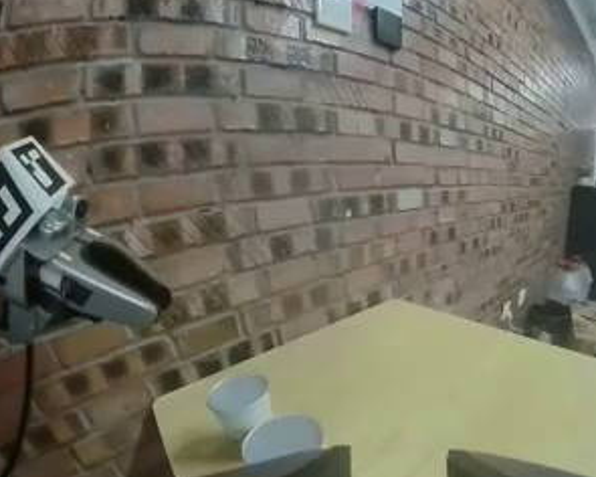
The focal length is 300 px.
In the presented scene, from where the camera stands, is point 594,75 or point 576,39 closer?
point 576,39

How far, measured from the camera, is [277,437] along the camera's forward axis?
10.55 inches

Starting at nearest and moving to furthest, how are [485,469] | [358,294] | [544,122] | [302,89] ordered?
[485,469] → [302,89] → [358,294] → [544,122]

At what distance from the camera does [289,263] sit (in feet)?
2.052

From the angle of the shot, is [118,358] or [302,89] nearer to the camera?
[118,358]

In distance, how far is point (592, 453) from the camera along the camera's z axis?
0.183m

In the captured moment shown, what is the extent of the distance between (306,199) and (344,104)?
0.737 feet

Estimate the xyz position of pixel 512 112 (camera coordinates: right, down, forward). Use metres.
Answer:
(0.859, -0.589, 1.079)

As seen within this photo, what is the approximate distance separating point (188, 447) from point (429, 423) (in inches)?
13.04

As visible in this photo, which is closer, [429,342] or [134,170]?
[134,170]

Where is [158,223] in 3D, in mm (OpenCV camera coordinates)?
(-219, -27, 499)

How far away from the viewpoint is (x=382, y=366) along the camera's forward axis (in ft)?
1.563

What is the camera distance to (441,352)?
479mm

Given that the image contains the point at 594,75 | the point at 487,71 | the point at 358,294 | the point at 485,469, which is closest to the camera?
the point at 485,469

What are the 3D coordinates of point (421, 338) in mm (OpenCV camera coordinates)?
(236, 195, 543)

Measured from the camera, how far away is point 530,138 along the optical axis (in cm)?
121.0

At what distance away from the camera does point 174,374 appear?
517 mm

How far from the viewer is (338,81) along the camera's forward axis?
63.7cm

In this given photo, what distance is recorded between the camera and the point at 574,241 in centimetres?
172.8

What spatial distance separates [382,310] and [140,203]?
1.797 ft

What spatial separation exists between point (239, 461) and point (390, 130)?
0.736 m

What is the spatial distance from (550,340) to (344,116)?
1.708 m

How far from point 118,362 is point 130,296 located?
0.955 ft
